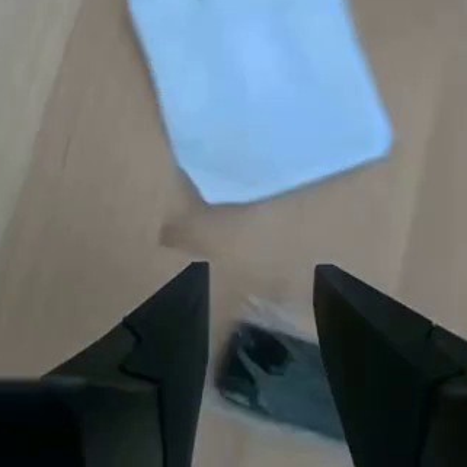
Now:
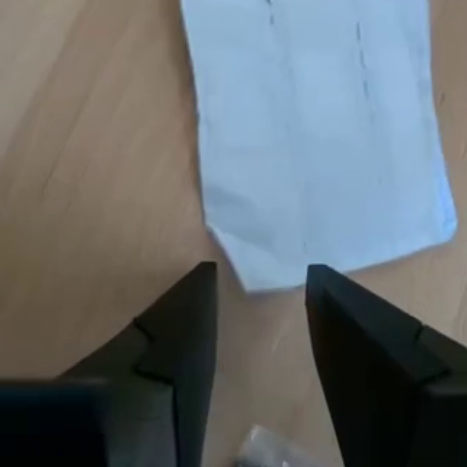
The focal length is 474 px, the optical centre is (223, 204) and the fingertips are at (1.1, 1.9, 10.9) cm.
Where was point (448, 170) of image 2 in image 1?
[380, 96]
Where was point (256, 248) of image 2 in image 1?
[220, 177]
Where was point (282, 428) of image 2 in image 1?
[272, 296]
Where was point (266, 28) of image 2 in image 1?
[206, 16]
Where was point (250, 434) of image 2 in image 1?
[247, 297]
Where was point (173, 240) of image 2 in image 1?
[159, 183]
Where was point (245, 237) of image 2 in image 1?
[210, 171]
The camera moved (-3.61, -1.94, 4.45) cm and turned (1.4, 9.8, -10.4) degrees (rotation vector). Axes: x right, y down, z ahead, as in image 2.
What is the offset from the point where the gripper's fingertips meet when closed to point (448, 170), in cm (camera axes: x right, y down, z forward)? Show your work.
Same point in image 1: (380, 96)
Lens distortion: small
Corrected for the turn = (380, 96) rotated by (-1.4, -9.8, 10.4) degrees = (309, 134)
Shift in x = 309 − 448 = -139 px
Pixels from centre = 309 − 223 = 86 px
Depth = (focal length × move right − pixels from centre × move ahead) / shift = (474 × (-3.61) − 86 × 4.45) / (-139) = (-1711.14 − 382.7) / (-139) = -2093.84 / (-139) = 15.1 cm
Right of the camera = (x − centre x) × depth / focal length = (448 − 223) × 15.1 / 474 = 7.2 cm
Down from the camera = (y − centre y) × depth / focal length = (170 − 204) × 15.1 / 474 = -1.1 cm
Offset = (right, down, depth) − fingertips = (7.2, -1.1, 15.1) − (1.1, 1.9, 10.9) = (6.1, -3.0, 4.2) cm
Between the fingers? no
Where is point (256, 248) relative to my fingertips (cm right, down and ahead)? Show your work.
Same point in image 1: (220, 177)
Lens distortion: small
Corrected for the turn = (220, 177) rotated by (-1.4, -9.8, 10.4) degrees = (143, 181)
Shift in x = 143 − 256 = -113 px
Pixels from centre = 143 − 223 = -80 px
Depth = (focal length × move right − pixels from centre × move ahead) / shift = (474 × (-3.61) − (-80) × 4.45) / (-113) = (-1711.14 − (-356)) / (-113) = -1355.14 / (-113) = 12.0 cm
Right of the camera = (x − centre x) × depth / focal length = (256 − 223) × 12.0 / 474 = 0.8 cm
Down from the camera = (y − centre y) × depth / focal length = (248 − 204) × 12.0 / 474 = 1.1 cm
Offset = (right, down, depth) − fingertips = (0.8, 1.1, 12.0) − (1.1, 1.9, 10.9) = (-0.3, -0.8, 1.1) cm
Between the fingers? maybe
